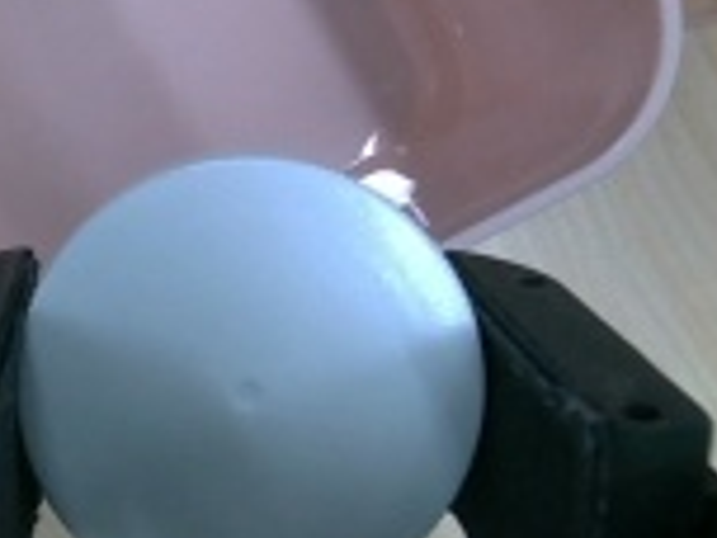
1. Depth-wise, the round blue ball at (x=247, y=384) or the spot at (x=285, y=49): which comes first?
round blue ball at (x=247, y=384)
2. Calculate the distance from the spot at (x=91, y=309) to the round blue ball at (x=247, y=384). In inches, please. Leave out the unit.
0.6
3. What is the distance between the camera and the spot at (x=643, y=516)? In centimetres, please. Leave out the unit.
7.6
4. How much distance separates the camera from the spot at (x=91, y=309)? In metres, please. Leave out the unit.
0.080
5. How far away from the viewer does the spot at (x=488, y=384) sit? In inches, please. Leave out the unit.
3.5
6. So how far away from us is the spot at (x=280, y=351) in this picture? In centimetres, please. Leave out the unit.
7.9
